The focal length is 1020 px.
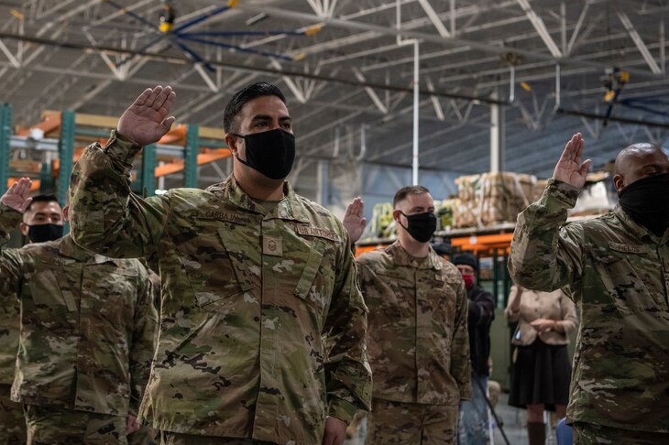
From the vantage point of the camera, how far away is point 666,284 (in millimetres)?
3950

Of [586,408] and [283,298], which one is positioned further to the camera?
[586,408]

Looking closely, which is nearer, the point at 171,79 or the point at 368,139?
the point at 171,79

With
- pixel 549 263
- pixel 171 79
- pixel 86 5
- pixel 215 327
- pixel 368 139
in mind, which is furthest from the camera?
pixel 368 139

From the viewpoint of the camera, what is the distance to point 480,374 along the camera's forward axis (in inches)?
336

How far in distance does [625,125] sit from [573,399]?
98.6ft

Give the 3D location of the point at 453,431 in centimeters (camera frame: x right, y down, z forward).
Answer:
(59, 104, 517)

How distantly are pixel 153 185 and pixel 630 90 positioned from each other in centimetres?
2058

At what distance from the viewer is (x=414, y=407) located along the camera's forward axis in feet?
16.8

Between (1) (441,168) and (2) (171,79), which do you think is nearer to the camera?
(2) (171,79)

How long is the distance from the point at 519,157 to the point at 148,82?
1497 cm

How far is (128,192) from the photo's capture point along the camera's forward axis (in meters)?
2.88

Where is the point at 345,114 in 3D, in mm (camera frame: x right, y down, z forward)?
(322, -3321, 31584)

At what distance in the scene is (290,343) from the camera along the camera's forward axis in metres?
3.00

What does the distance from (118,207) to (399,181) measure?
33991 mm

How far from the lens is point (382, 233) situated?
17.6 meters

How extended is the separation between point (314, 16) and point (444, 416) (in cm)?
1337

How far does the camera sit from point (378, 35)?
22.6 metres

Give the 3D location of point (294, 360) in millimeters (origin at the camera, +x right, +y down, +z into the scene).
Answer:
(-117, 403, 3001)

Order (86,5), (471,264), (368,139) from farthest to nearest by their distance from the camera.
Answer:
(368,139), (86,5), (471,264)

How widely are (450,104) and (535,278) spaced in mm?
26610

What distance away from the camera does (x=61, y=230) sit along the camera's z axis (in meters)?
5.36

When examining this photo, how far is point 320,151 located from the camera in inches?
1383
